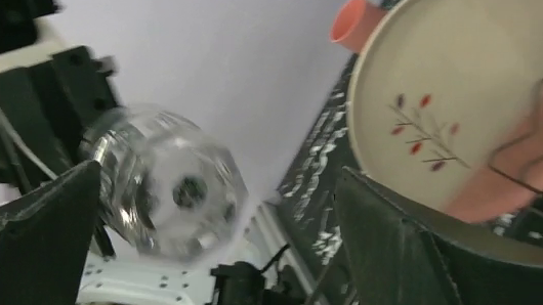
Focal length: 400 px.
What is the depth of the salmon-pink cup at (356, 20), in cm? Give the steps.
Real span ≈ 7.3 cm
Edges: (340, 44), (369, 2)
Span in the image = √((369 - 340)² + (44 - 2)²) = 51 px
Depth = focal length · real span / span in the image = 400 · 7.3 / 51 = 57.3 cm
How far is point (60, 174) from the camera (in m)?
0.184
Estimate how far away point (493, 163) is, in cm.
33.3
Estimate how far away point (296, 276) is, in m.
0.636
